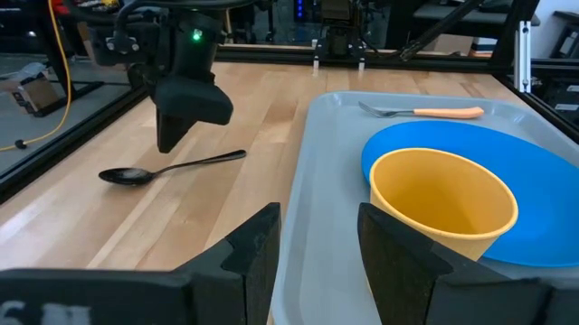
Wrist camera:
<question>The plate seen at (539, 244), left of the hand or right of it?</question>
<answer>right</answer>
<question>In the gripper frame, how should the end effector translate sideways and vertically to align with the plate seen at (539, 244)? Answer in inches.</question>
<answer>right 8.2 and down 3.9</answer>
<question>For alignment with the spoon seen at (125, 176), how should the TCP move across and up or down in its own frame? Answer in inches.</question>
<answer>left 8.0 and down 2.8</answer>
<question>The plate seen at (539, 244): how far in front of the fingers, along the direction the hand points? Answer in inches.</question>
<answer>4.8</answer>
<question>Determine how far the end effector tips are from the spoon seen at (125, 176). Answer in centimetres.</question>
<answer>30.3</answer>
